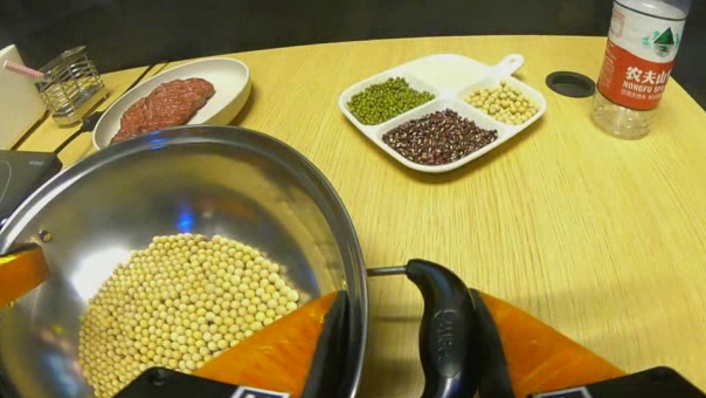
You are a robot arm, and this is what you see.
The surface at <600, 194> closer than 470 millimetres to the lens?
yes

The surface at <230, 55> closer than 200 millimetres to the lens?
no

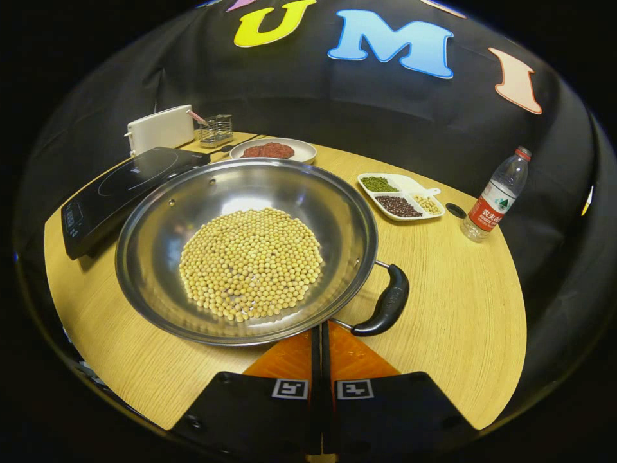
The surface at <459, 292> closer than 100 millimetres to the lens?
no

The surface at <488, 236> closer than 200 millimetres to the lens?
no

